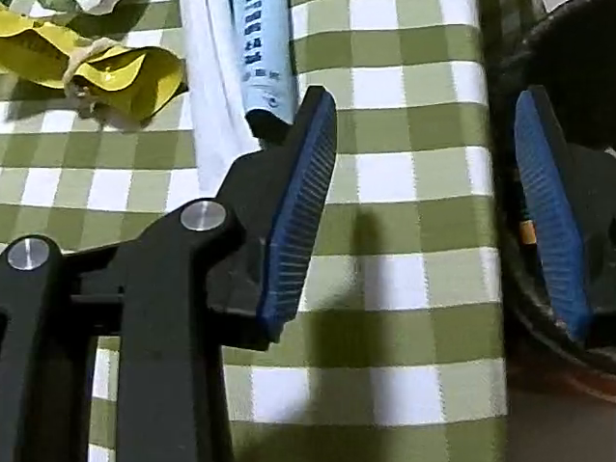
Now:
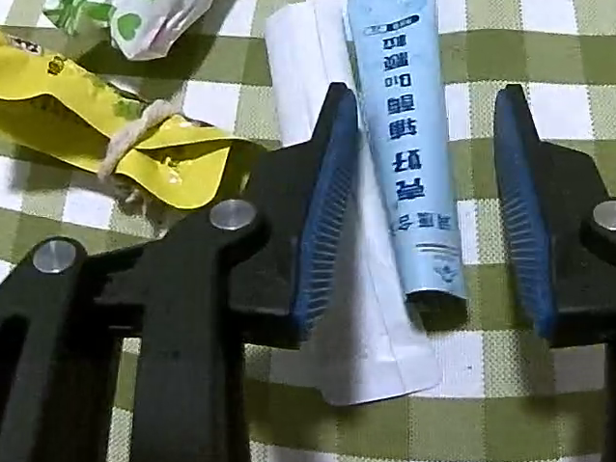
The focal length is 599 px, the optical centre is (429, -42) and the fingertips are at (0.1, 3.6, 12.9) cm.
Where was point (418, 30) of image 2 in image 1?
out of view
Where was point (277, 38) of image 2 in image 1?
out of view
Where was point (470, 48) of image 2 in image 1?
out of view
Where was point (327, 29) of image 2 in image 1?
out of view
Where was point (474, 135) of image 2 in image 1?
[309, 33]
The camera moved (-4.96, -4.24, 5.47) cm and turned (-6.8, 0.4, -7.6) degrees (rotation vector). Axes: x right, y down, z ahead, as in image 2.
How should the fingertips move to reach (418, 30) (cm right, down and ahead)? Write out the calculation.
Match in image 1: out of view, so can't triangulate
Estimated depth ≈ 13.7 cm
Right of the camera = (x - centre x) · depth / focal length = (418 - 429) · 13.7 / 599 = -0.3 cm
Down from the camera = (y - centre y) · depth / focal length = (30 - (-42)) · 13.7 / 599 = 1.6 cm
Offset = (right, down, depth) - fingertips = (-0.3, 1.6, 13.7) - (0.1, 3.6, 12.9) = (-0.4, -2.0, 0.8) cm
Is that point where the fingertips would close? maybe
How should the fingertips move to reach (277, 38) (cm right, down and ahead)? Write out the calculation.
Match in image 1: out of view, so can't triangulate
Estimated depth ≈ 13.8 cm
Right of the camera = (x - centre x) · depth / focal length = (277 - 429) · 13.8 / 599 = -3.5 cm
Down from the camera = (y - centre y) · depth / focal length = (38 - (-42)) · 13.8 / 599 = 1.8 cm
Offset = (right, down, depth) - fingertips = (-3.5, 1.8, 13.8) - (0.1, 3.6, 12.9) = (-3.6, -1.8, 0.9) cm
Is that point where the fingertips would close? maybe
